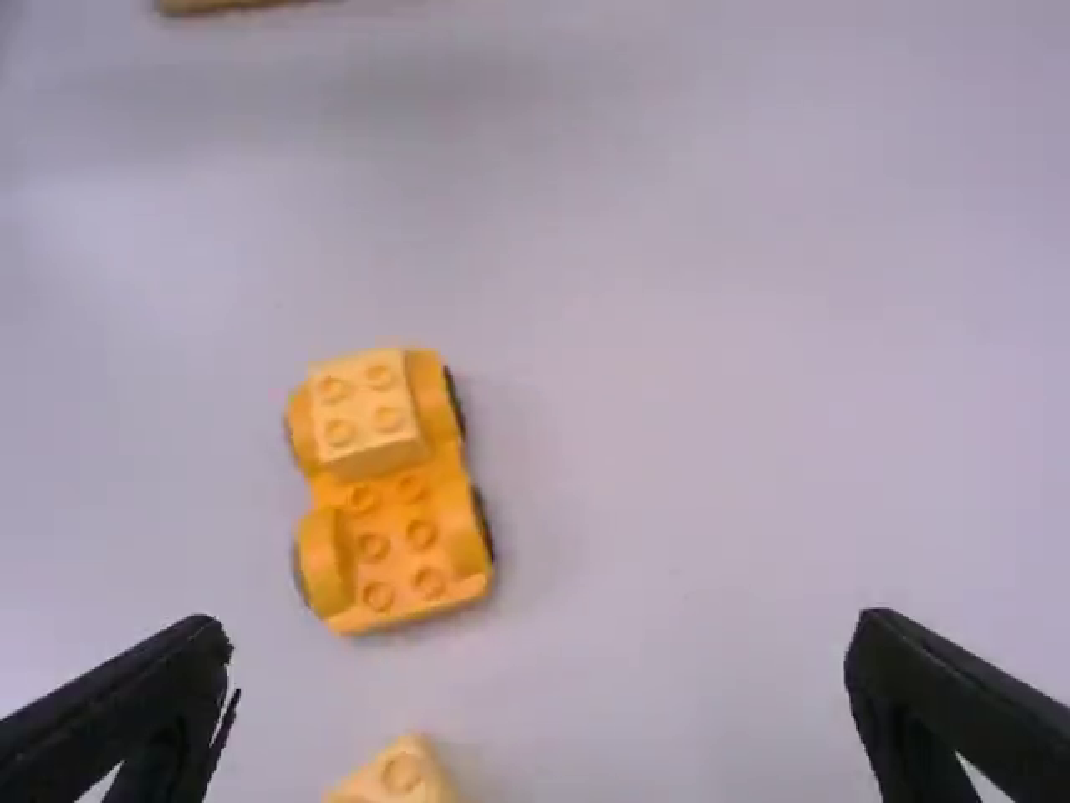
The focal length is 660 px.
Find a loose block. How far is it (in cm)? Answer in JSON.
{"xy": [400, 773], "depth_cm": 17.8}
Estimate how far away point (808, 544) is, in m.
0.219
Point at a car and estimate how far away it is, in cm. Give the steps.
Location: (400, 536)
Opposite edges: (346, 355), (409, 622)
Apparent span = √((409 − 346)² + (622 − 355)²) = 274 px
True span ≈ 8.9 cm
Distance from the camera = focal length × true span ÷ apparent span = 660 × 8.9 ÷ 274 = 21.4 cm
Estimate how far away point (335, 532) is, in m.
0.202
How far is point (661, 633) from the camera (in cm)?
20.9
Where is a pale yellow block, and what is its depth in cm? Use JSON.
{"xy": [370, 409], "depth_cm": 20.9}
